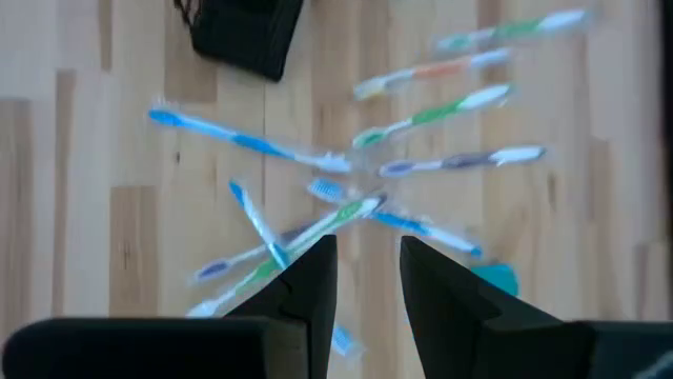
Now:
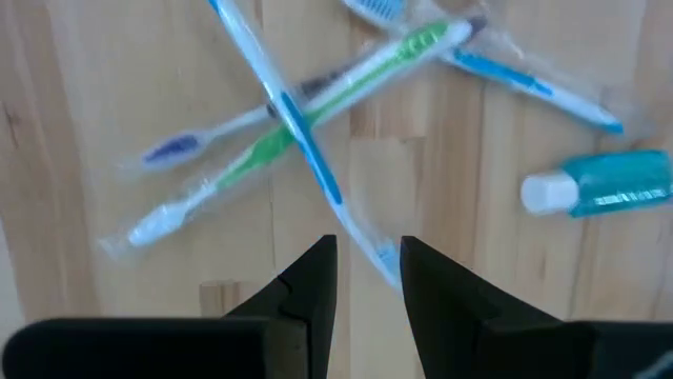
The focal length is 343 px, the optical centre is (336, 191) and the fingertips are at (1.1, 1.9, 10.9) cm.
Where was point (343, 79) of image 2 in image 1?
[307, 231]
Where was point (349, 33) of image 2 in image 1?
[313, 205]
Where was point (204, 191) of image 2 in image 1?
[228, 294]
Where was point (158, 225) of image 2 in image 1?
[199, 314]
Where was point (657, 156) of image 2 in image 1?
[505, 267]
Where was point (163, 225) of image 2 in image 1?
[202, 314]
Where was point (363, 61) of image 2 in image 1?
[319, 221]
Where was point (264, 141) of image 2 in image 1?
[263, 266]
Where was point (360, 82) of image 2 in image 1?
[317, 232]
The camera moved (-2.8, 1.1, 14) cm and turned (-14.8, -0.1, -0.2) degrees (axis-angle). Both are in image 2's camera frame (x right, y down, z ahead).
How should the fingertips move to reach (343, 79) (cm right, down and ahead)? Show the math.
In image 1: (307, 231)
Lens distortion: small
With the camera's turn undone = (307, 231) rotated by (14.8, 0.1, 0.2) degrees = (308, 142)
Disparity in y = 142 - 79 = 63 px
Pixels from centre = 142 - 191 = -49 px
Depth = (focal length * move down - pixels from centre * move ahead) / disparity = (343 * 1.1 - (-49) * 14) / 63 = (377.3 - (-686)) / 63 = 1063.3 / 63 = 16.9 cm
Right of the camera = (x - centre x) * depth / focal length = (343 - 336) * 16.9 / 343 = 0.3 cm
Down from the camera = (y - centre y) * depth / focal length = (79 - 191) * 16.9 / 343 = -5.5 cm
Offset = (right, down, depth) - fingertips = (0.3, -5.5, 16.9) - (1.1, 1.9, 10.9) = (-0.8, -7.4, 6.0) cm
Would closing now pinch that exact spot? no
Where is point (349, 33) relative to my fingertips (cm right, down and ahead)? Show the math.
In image 1: (313, 205)
Lens distortion: small
With the camera's turn undone = (313, 205) rotated by (14.8, 0.1, 0.2) degrees = (313, 115)
Disparity in y = 115 - 33 = 82 px
Pixels from centre = 115 - 191 = -76 px
Depth = (focal length * move down - pixels from centre * move ahead) / disparity = (343 * 1.1 - (-76) * 14) / 82 = (377.3 - (-1064)) / 82 = 1441.3 / 82 = 17.6 cm
Right of the camera = (x - centre x) * depth / focal length = (349 - 336) * 17.6 / 343 = 0.7 cm
Down from the camera = (y - centre y) * depth / focal length = (33 - 191) * 17.6 / 343 = -8.1 cm
Offset = (right, down, depth) - fingertips = (0.7, -8.1, 17.6) - (1.1, 1.9, 10.9) = (-0.4, -10.0, 6.7) cm
Would closing now pinch that exact spot? no
